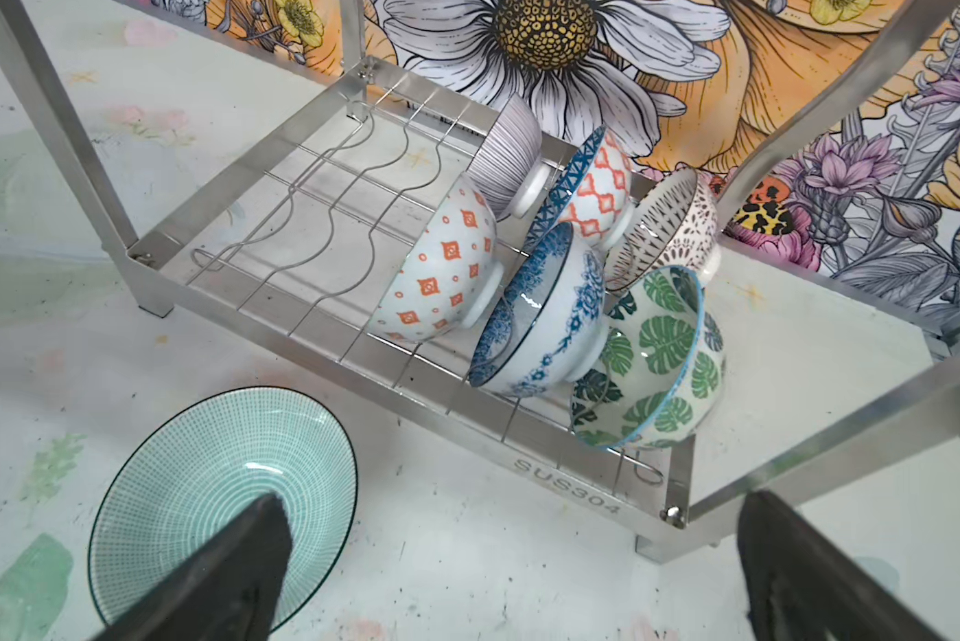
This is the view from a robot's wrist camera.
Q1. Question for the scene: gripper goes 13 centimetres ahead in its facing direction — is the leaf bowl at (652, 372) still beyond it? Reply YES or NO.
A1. YES.

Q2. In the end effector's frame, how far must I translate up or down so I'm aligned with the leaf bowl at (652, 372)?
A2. 13.5 centimetres down.

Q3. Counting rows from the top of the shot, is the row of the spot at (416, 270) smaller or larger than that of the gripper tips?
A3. Smaller.

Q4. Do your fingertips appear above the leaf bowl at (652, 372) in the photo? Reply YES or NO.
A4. NO.

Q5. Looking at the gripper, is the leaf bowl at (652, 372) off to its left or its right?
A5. right

